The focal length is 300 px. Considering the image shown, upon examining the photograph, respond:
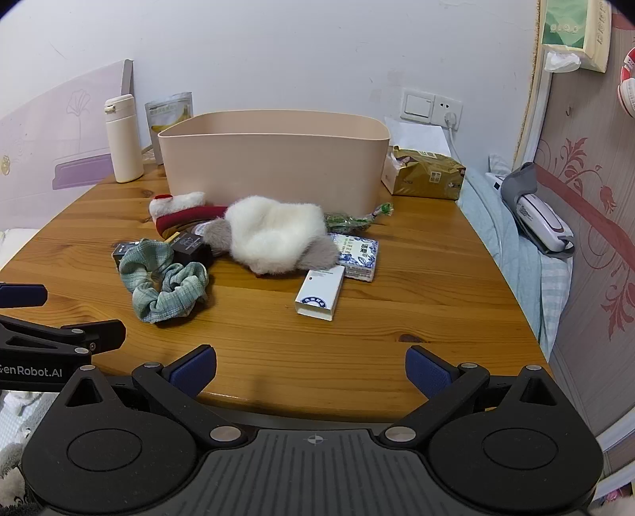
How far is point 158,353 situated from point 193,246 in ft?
0.359

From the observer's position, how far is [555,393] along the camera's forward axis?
0.062 m

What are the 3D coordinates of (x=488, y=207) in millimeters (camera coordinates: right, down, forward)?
(322, -134, 473)

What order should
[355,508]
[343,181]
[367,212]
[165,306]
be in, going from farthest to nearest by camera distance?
[367,212] > [343,181] > [165,306] > [355,508]

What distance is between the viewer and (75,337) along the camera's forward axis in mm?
111

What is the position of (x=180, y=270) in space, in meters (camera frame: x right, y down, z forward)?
(-0.122, -0.008, 0.251)

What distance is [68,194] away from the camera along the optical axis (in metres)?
0.724

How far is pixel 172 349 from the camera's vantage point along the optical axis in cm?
21.2

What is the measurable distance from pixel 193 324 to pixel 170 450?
20.2cm

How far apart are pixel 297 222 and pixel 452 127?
673mm

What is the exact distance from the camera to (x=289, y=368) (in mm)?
210

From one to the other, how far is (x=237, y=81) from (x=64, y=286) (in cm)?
66.7

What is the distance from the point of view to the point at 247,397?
0.619 feet

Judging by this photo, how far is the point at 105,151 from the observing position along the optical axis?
0.660m

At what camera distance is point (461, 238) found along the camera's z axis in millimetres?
373

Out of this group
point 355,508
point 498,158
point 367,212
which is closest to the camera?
point 355,508

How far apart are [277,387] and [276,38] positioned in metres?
0.783

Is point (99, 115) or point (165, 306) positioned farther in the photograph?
point (99, 115)

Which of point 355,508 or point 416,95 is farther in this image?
point 416,95

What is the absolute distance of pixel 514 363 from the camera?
8.43 inches

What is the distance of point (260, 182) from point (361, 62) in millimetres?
551

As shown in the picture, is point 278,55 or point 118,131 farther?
point 278,55

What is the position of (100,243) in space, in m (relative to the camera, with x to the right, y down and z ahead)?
(-0.290, -0.048, 0.322)
